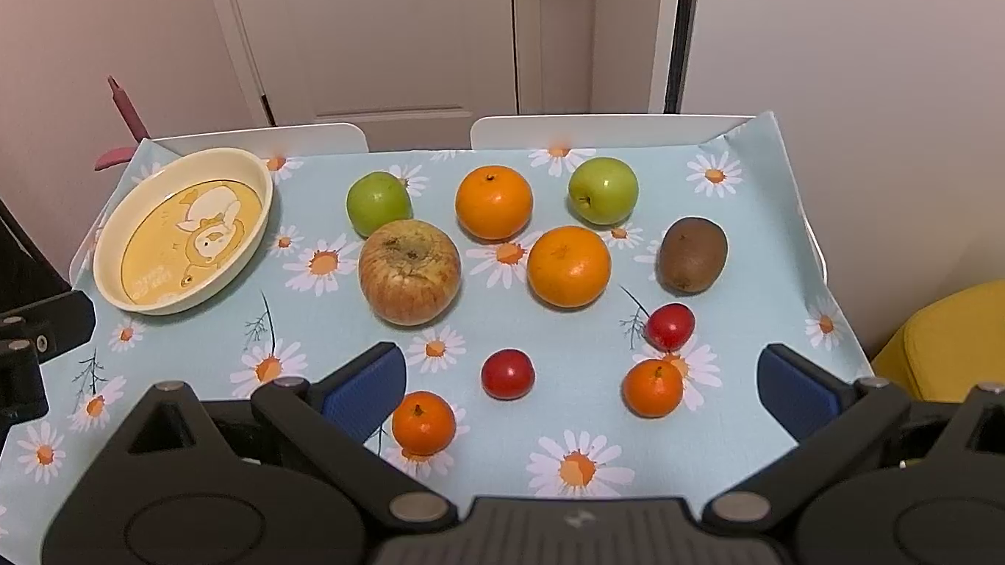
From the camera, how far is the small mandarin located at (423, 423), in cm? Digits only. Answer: 29.6
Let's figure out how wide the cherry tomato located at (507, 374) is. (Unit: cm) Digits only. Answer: 3.5
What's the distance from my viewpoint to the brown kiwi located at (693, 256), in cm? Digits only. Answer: 38.5
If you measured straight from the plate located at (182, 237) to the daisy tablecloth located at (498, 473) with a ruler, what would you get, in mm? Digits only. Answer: 366
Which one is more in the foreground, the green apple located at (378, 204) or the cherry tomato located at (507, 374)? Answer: cherry tomato
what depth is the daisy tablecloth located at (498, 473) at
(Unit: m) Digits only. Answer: 0.302
